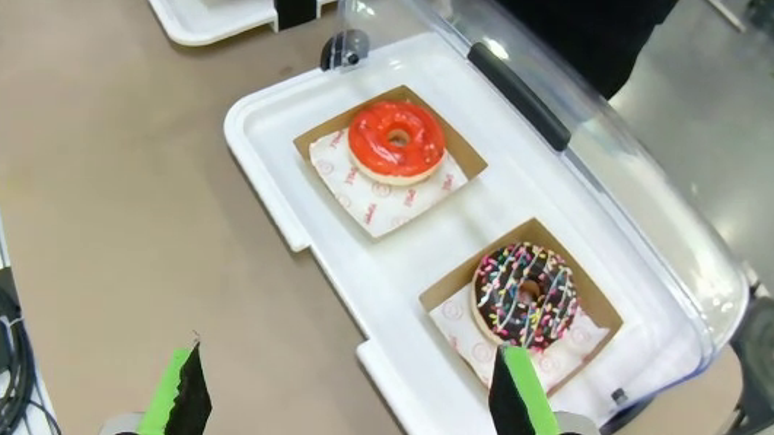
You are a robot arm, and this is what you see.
The width of the red donut at x=397, y=139 is 9.1 centimeters.
Between the red donut at x=397, y=139 and the white tray at x=435, y=397, the more distant from the lens is the red donut.
The direct distance between the white tray at x=435, y=397 and the red donut at x=397, y=139 works out to 24.0 centimeters.
The estimated distance from the cardboard box at x=532, y=231 to the chocolate donut at x=526, y=302 is 7.3 centimeters.
